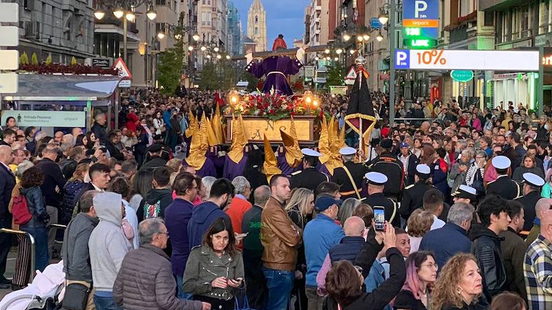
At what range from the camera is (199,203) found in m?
10.6

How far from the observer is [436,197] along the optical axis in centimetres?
981

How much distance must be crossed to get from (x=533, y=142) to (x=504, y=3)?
27.2 meters

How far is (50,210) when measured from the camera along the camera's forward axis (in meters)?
15.1

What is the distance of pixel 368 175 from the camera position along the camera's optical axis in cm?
1146

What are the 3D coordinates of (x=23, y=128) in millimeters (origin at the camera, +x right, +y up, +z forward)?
(-6455, 695, 26074)

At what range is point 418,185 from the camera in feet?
43.8

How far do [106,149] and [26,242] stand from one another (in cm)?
485

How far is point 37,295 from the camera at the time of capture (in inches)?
390

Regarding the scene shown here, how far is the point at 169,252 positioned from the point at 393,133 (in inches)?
526

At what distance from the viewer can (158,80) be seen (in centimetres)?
7125

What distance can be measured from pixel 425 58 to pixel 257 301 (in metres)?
20.1

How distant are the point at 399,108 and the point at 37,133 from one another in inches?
1229

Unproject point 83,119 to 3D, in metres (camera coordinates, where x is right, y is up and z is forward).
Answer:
(-4.64, 0.87, 24.37)

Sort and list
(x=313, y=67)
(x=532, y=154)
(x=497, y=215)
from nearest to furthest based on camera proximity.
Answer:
(x=497, y=215), (x=532, y=154), (x=313, y=67)

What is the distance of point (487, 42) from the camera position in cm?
5022

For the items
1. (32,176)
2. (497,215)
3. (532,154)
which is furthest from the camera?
(532,154)

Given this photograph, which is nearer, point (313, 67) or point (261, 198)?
point (261, 198)

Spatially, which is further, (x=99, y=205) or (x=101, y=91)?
(x=101, y=91)

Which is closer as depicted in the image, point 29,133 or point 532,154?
point 532,154

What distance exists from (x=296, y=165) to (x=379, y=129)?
15.3 metres

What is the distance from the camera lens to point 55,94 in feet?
86.0

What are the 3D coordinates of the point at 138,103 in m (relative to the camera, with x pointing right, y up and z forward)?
(-6.59, 2.45, 48.19)
